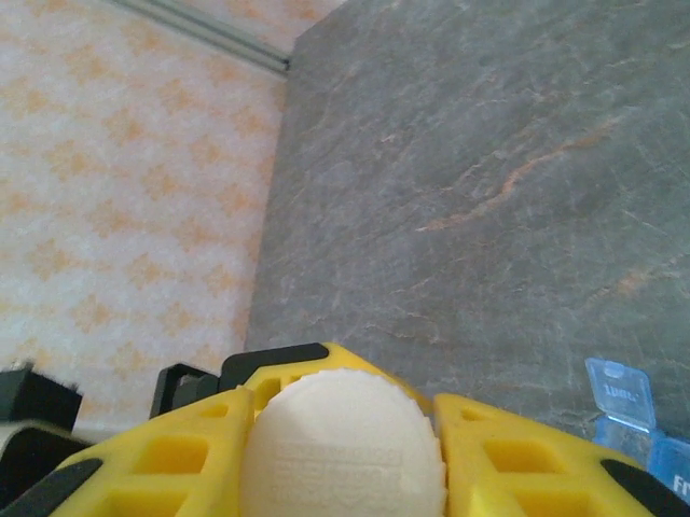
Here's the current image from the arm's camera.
ok so the spot at pixel column 193, row 282 and the spot at pixel column 593, row 140, which one is further away from the camera in this shot
Format: JSON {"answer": "spot at pixel column 193, row 282"}
Which is closer to the camera if you compare the spot at pixel column 525, row 72 and the spot at pixel column 362, row 288? Format: JSON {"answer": "spot at pixel column 525, row 72"}
I'm checking: the spot at pixel column 518, row 74 further than 68 cm from the camera? Format: JSON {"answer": false}
I want the one farther from the camera, the spot at pixel column 293, row 456 or the spot at pixel column 314, row 33. Format: JSON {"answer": "spot at pixel column 314, row 33"}
